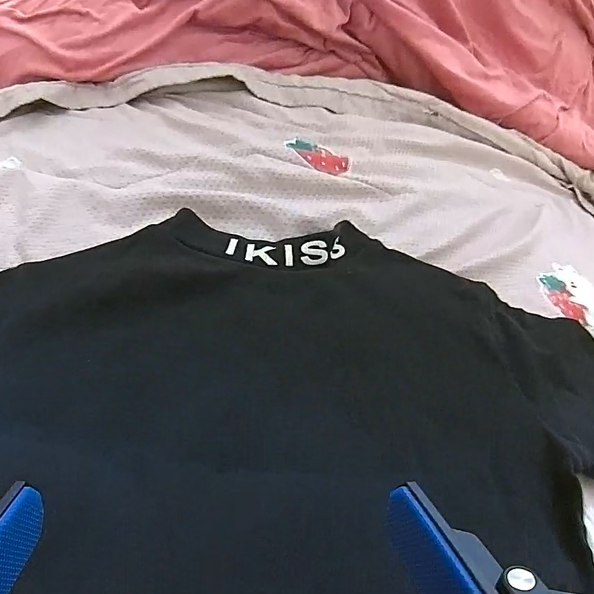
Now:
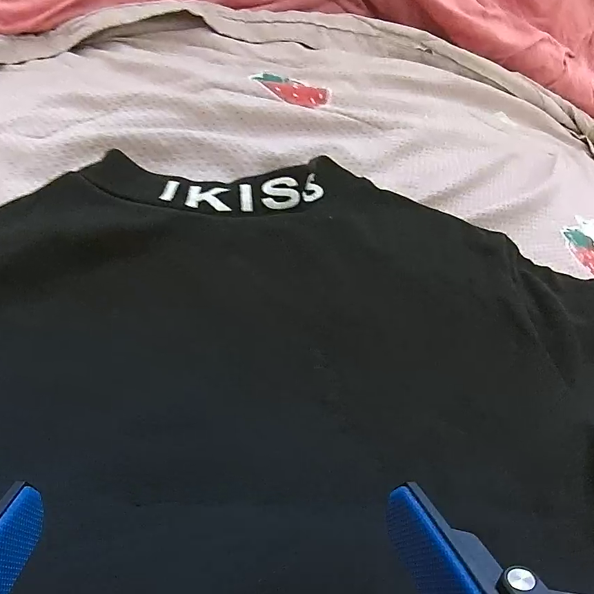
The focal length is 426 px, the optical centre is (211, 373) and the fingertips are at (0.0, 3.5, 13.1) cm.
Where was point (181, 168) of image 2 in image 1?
[235, 226]
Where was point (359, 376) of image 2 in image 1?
[368, 392]
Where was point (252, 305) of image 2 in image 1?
[294, 337]
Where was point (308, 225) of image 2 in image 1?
[333, 277]
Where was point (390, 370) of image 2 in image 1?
[390, 388]
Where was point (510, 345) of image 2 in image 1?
[482, 371]
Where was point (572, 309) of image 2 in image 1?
[538, 341]
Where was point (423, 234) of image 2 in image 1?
[420, 284]
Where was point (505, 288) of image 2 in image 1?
[483, 326]
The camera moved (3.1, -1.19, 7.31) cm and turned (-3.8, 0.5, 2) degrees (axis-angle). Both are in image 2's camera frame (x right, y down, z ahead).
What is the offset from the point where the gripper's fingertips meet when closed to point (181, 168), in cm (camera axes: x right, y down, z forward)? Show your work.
Same point in image 1: (235, 226)
Lens distortion: too large to triangulate
Depth by eye ~ 23.3 cm
Right of the camera ~ -1.8 cm
Down from the camera ~ -12.2 cm
From the fingertips = (right, down, depth) - fingertips = (-1.8, -12.2, 23.3) - (0.0, 3.5, 13.1) = (-1.8, -15.7, 10.2) cm
Would closing now pinch that exact spot? no
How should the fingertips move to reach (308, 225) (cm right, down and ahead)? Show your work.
Same point in image 1: (333, 277)
Lens distortion: too large to triangulate
Depth by eye ~ 21.0 cm
Right of the camera ~ 5.1 cm
Down from the camera ~ -7.8 cm
From the fingertips = (right, down, depth) - fingertips = (5.1, -7.8, 21.0) - (0.0, 3.5, 13.1) = (5.1, -11.3, 7.9) cm
Would closing now pinch that exact spot? no
